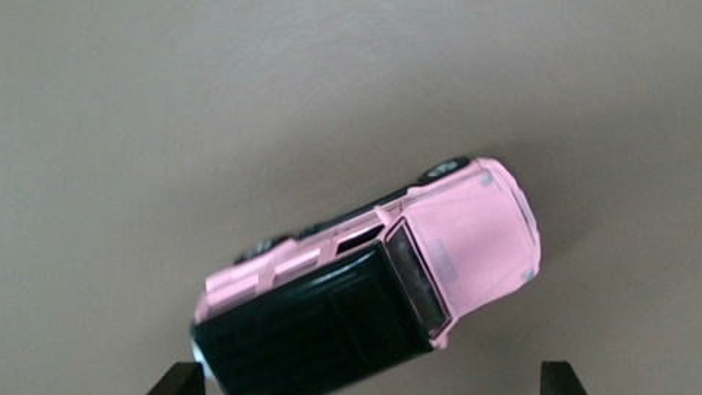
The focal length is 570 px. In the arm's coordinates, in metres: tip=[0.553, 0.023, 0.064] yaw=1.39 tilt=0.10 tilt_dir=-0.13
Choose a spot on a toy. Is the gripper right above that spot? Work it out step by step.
Toy: at (325, 306)
Where the gripper would land: (377, 340)
Gap right in the picture ~ -0.016 m
Gap up in the picture ~ 0.012 m
Picture right, in the arm's axes = (cos(yaw), sin(yaw)) = (cos(1.39), sin(1.39)) = (0.180, 0.984)
Picture up, in the arm's axes = (-sin(yaw), cos(yaw)) = (-0.984, 0.180)
Move = gap right * picture right + gap up * picture up = -0.016 * (0.180, 0.984) + 0.012 * (-0.984, 0.180) = (-0.015, -0.014) m
Goal = tip + move = (0.553, 0.023) + (-0.015, -0.014) = (0.538, 0.009) m
Length of the move = sqrt((-0.015)**2 + (-0.014)**2) = 0.021 m
Lined up (within 0.02 m)? 0.021 >= 0.02, so no
